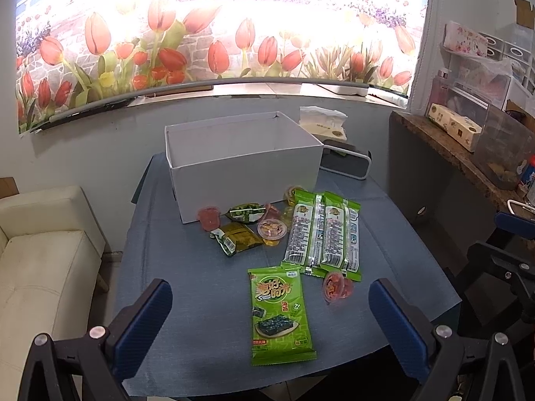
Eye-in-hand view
grip width for the pink jelly cup at (338, 286) (cm): 4.5
